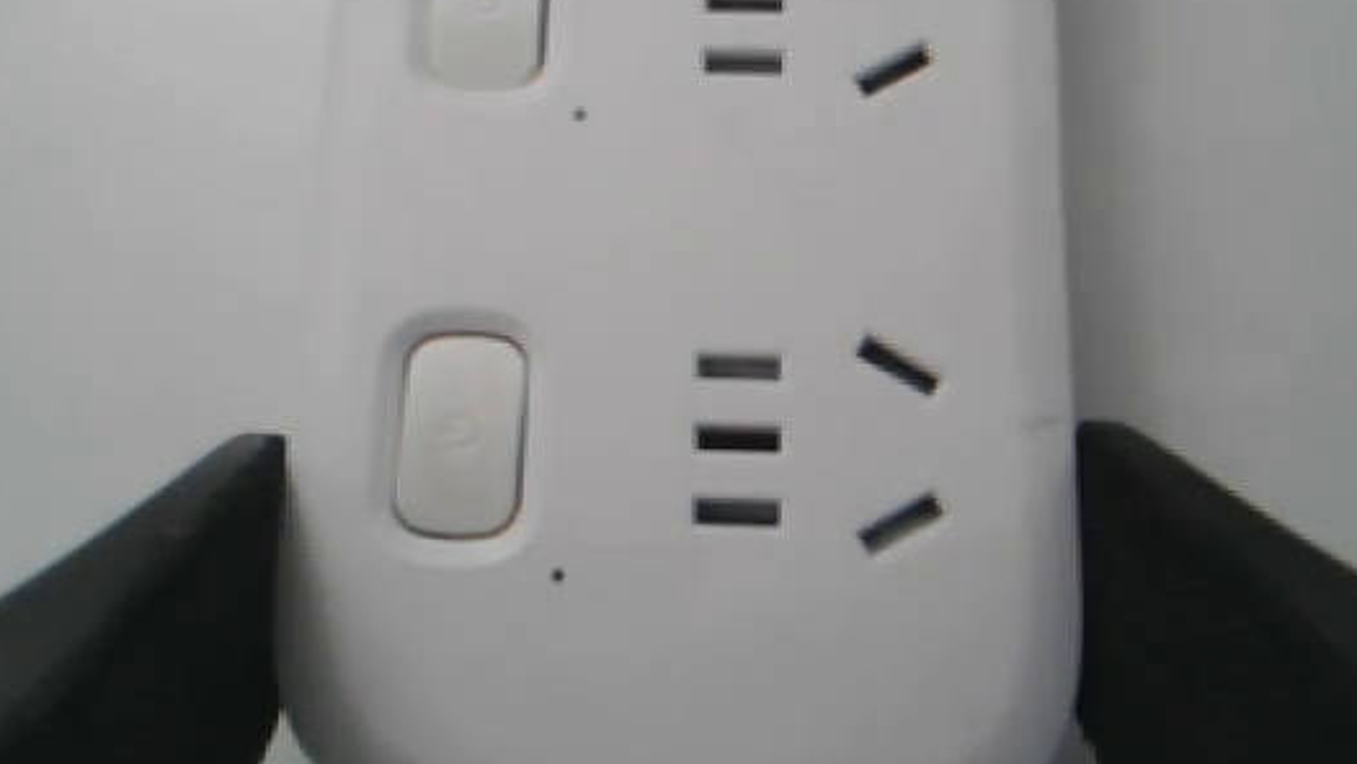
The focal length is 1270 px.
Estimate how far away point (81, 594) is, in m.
0.086
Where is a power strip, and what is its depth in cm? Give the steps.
Location: (679, 535)
Opposite edges: (318, 255), (1061, 255)
Size in pixels = 1061 − 318 = 743 px
Actual size ≈ 6.4 cm
Distance from the camera = focal length × actual size / size in pixels = 1270 × 6.4 / 743 = 10.9 cm
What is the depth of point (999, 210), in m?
0.108
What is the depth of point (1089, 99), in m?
0.148
